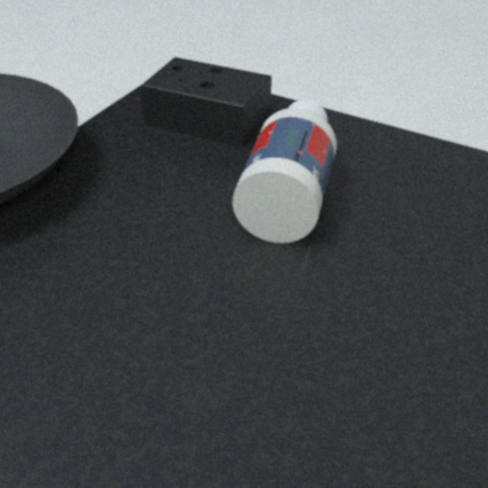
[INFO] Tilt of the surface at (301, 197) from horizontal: 90 deg
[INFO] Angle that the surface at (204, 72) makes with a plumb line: 89 deg
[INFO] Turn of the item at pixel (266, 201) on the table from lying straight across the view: 77 deg
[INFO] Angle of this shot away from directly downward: 51 deg
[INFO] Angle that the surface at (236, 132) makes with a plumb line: 0 deg
